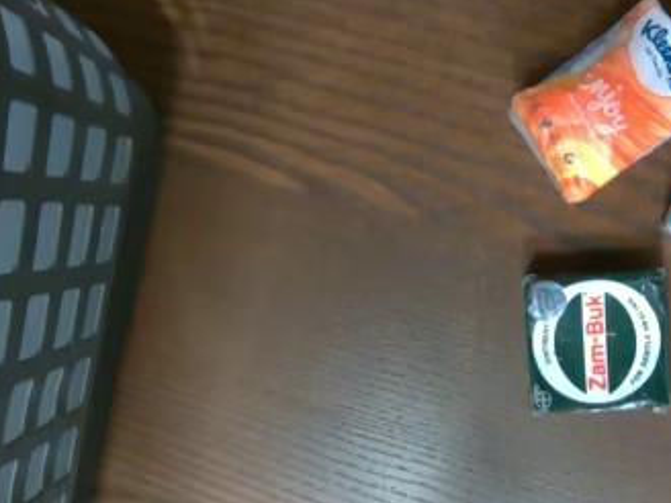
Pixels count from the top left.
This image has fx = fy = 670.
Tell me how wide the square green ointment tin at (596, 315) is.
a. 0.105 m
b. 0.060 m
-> b
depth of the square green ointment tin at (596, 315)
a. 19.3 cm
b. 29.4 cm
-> b
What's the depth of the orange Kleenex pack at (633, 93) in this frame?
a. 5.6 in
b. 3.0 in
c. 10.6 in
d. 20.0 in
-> c
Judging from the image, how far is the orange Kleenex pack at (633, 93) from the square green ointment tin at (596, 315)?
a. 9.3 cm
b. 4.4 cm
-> a
